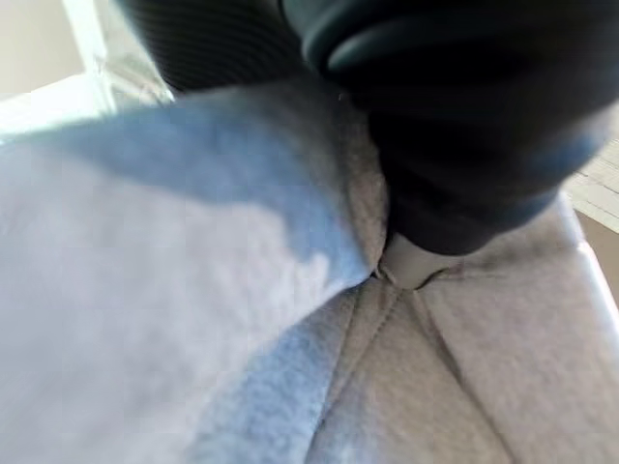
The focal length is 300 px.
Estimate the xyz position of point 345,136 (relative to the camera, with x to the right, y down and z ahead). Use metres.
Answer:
(0.007, -0.027, 0.073)

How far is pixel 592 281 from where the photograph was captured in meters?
0.082

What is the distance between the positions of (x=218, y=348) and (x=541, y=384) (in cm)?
8.4

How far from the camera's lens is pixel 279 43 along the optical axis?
0.064m

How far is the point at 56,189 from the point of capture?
0.173 feet

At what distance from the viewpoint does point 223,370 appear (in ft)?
0.210

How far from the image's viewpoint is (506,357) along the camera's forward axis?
0.271 ft

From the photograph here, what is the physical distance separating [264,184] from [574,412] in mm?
98

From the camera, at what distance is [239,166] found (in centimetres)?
6.5

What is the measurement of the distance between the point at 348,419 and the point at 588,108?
0.085 m

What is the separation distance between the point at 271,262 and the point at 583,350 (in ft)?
0.277

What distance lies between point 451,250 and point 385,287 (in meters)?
0.027

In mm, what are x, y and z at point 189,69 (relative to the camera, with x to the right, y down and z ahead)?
(-31, -44, 74)

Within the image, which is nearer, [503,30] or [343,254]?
[503,30]

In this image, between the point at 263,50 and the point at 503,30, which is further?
the point at 263,50

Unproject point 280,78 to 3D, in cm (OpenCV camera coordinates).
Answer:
(-0.8, -3.9, 7.0)

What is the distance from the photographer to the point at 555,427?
0.259 ft

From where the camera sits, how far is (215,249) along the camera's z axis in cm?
6.3

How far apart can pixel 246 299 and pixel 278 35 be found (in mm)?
56

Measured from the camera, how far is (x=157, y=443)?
2.25 inches

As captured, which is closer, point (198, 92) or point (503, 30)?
point (503, 30)
